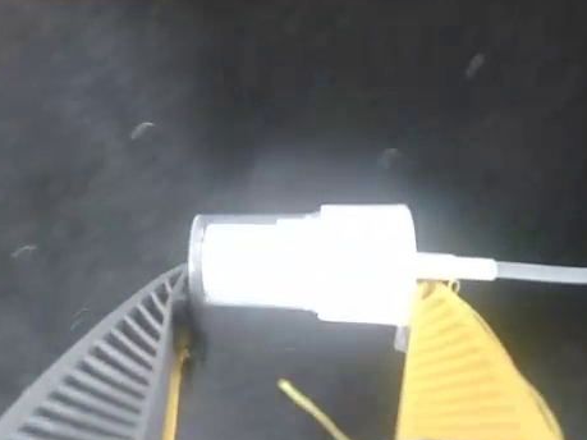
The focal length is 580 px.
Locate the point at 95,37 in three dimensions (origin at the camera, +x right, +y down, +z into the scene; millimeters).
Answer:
(-47, -43, 136)

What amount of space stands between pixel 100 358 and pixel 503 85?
0.11 meters

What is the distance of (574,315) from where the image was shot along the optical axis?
17.0 cm

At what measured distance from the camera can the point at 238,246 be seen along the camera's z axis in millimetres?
122

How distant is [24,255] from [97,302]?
0.02 m

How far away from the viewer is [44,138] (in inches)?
5.76

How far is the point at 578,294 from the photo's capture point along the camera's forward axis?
168 mm

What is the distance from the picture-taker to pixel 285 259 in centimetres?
12.1

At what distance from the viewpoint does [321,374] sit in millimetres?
177

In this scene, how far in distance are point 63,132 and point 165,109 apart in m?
0.03

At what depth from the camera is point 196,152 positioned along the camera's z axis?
148 mm

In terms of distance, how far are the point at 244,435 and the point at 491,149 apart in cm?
11.5

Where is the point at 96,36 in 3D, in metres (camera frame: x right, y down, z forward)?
(-0.047, -0.044, 0.136)

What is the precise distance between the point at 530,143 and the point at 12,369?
16.2cm

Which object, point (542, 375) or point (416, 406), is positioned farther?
point (542, 375)

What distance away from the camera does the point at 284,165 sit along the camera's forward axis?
0.15 metres

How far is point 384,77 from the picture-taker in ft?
0.47

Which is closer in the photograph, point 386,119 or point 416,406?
point 416,406

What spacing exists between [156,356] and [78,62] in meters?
0.08

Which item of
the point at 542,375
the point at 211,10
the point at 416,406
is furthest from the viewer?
the point at 542,375

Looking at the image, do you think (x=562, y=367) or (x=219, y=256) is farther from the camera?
(x=562, y=367)

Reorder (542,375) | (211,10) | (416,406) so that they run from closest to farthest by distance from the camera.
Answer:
(416,406) → (211,10) → (542,375)

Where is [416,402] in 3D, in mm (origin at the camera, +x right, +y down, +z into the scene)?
(20, 29, 96)
